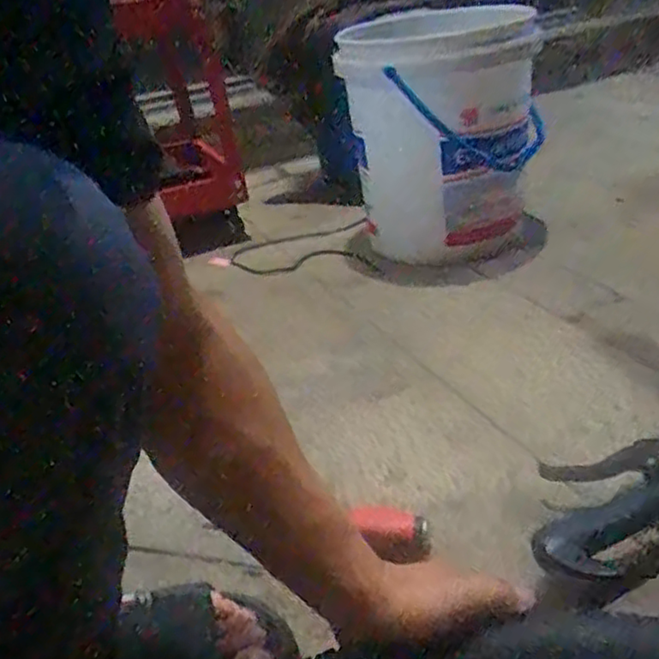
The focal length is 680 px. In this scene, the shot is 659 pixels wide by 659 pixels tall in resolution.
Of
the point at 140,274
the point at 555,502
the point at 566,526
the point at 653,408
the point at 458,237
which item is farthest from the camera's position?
the point at 458,237

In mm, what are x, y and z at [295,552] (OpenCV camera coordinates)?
(-22, 140, 428)

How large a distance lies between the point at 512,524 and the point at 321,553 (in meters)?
0.24

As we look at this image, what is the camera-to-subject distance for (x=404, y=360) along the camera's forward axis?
84.9 centimetres

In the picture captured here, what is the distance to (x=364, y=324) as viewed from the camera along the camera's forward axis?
3.080 ft

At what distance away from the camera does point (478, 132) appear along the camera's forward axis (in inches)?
37.91

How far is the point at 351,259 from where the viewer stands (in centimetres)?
108.8

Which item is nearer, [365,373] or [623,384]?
[623,384]

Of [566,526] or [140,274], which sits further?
[566,526]

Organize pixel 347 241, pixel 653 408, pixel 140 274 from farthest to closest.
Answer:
1. pixel 347 241
2. pixel 653 408
3. pixel 140 274

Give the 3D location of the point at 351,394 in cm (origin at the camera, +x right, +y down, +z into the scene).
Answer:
(2.6, 7.6, 79.1)

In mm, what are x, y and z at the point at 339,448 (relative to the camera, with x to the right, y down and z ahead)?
(11, 123, 704)

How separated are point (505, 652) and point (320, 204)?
3.302ft

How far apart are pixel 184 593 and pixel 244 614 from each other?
0.158ft

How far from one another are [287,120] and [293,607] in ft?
3.46

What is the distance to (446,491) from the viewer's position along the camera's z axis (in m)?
0.64

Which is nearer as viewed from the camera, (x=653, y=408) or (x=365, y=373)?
(x=653, y=408)

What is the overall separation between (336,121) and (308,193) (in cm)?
31.1

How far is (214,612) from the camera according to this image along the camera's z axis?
0.51 meters

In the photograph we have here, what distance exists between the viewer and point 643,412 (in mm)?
700

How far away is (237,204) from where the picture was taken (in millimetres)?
1219

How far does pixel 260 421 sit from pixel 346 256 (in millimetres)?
702

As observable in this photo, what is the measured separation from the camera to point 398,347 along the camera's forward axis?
88.6 cm
